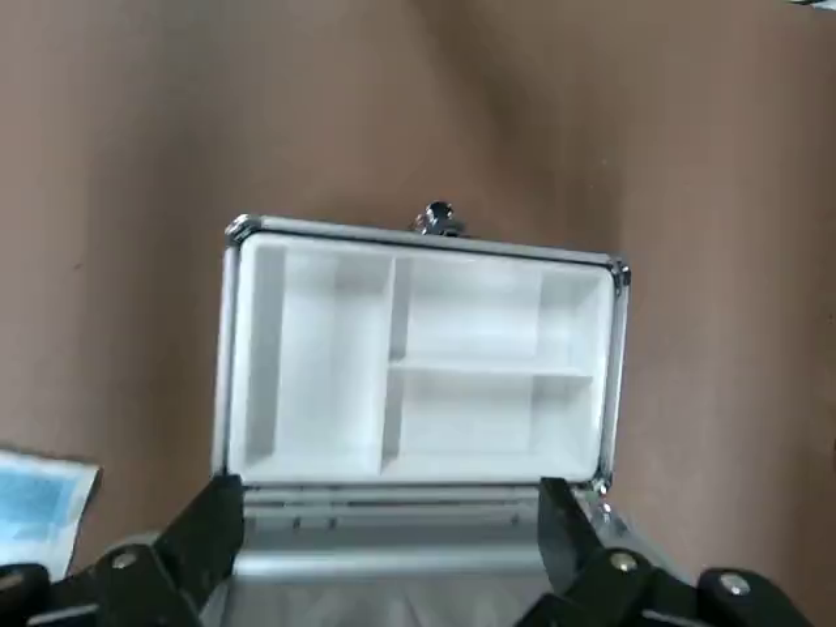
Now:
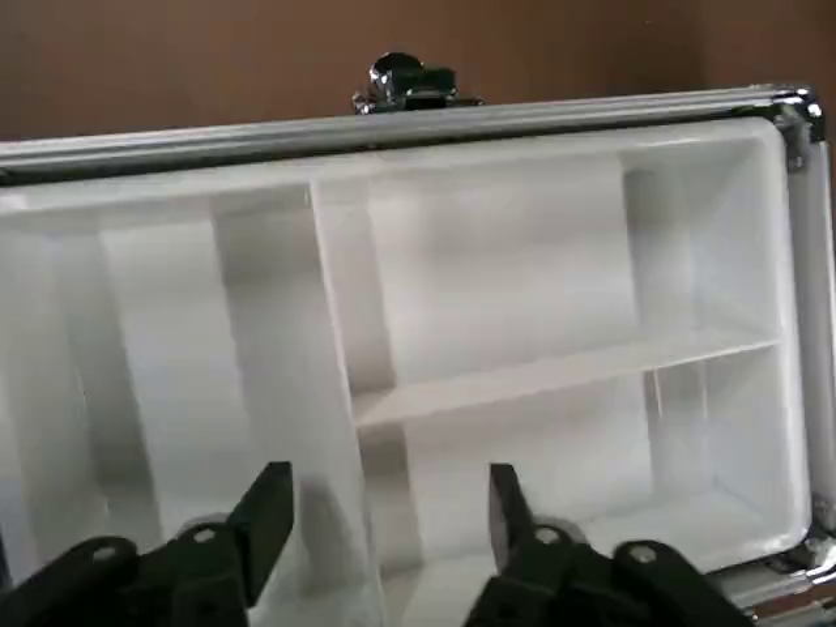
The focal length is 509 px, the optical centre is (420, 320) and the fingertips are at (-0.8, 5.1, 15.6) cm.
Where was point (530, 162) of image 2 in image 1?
[498, 266]
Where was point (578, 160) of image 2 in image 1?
[521, 269]
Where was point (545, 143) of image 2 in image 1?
[506, 260]
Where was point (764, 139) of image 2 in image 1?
[605, 278]
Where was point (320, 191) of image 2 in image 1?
[395, 262]
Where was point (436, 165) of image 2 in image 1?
[452, 259]
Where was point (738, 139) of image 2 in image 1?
[594, 275]
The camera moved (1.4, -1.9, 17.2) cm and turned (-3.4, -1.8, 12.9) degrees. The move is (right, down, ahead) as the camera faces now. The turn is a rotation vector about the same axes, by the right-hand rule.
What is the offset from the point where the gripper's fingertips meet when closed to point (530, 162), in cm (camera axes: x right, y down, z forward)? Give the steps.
In image 1: (498, 266)
Lens distortion: small
With the camera's turn undone = (498, 266) rotated by (3.4, 1.8, -12.9) degrees = (497, 217)
Parallax in y = 217 − 162 = 55 px
Pixels from centre = 217 − 320 = -103 px
Depth = (focal length × move down − pixels from centre × move ahead) ÷ parallax = (509 × (-1.9) − (-103) × 17.2) ÷ 55 = (-967.1 − (-1771.6)) ÷ 55 = 804.5 ÷ 55 = 14.6 cm
Right of the camera = (x − centre x) × depth ÷ focal length = (530 − 420) × 14.6 ÷ 509 = 3.2 cm
Down from the camera = (y − centre y) × depth ÷ focal length = (162 − 320) × 14.6 ÷ 509 = -4.5 cm
Offset = (right, down, depth) − fingertips = (3.2, -4.5, 14.6) − (-0.8, 5.1, 15.6) = (4.0, -9.6, -1.0) cm
Between the fingers? no
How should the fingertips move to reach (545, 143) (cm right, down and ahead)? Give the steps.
In image 1: (506, 260)
Lens distortion: small
With the camera's turn undone = (506, 260) rotated by (3.4, 1.8, -12.9) degrees = (504, 209)
Parallax in y = 209 − 143 = 66 px
Pixels from centre = 209 − 320 = -111 px
Depth = (focal length × move down − pixels from centre × move ahead) ÷ parallax = (509 × (-1.9) − (-111) × 17.2) ÷ 66 = (-967.1 − (-1909.2)) ÷ 66 = 942.1 ÷ 66 = 14.3 cm
Right of the camera = (x − centre x) × depth ÷ focal length = (545 − 420) × 14.3 ÷ 509 = 3.5 cm
Down from the camera = (y − centre y) × depth ÷ focal length = (143 − 320) × 14.3 ÷ 509 = -5.0 cm
Offset = (right, down, depth) − fingertips = (3.5, -5.0, 14.3) − (-0.8, 5.1, 15.6) = (4.3, -10.1, -1.3) cm
Between the fingers? no
